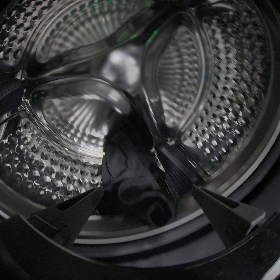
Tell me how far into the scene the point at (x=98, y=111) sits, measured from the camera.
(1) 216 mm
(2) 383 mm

1

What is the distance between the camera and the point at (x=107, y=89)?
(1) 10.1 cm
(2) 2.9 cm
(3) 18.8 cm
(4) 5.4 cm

3

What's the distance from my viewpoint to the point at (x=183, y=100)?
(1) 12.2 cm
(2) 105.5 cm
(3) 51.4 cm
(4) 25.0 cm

4

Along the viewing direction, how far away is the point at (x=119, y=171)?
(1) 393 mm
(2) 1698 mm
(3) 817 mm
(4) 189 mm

4

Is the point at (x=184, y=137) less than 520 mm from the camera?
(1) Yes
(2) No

1

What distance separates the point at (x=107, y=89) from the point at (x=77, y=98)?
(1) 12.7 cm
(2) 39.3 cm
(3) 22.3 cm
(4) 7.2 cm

4

